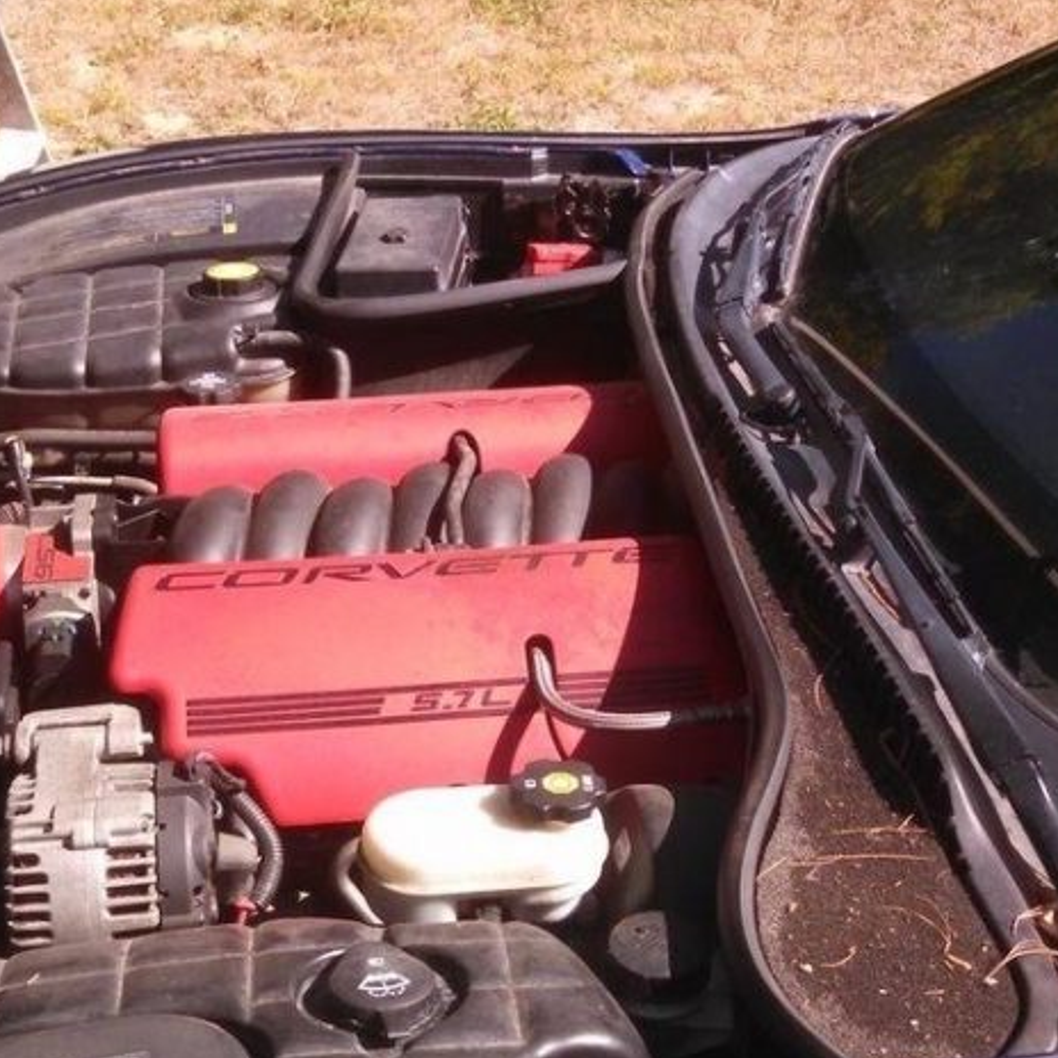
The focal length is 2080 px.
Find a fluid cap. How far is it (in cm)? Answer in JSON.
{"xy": [384, 993], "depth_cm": 124.6}
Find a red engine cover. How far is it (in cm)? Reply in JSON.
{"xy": [429, 669], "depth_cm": 150.9}
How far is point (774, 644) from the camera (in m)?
1.393
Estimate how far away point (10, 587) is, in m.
1.643
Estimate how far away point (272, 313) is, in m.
2.007
